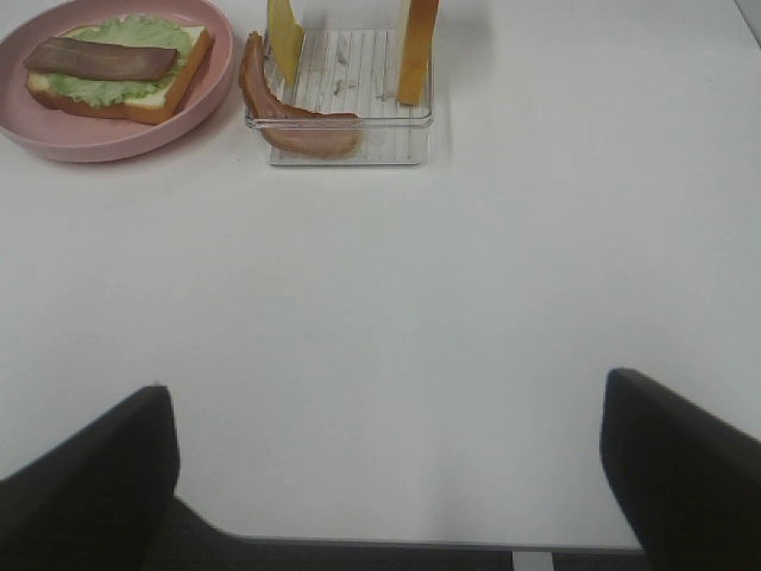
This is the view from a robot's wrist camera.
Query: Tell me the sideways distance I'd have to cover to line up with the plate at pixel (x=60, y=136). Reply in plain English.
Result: Best guess: 23.9 centimetres to the left.
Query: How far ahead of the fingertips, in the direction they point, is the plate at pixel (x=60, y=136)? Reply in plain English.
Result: I'd say 37.1 centimetres.
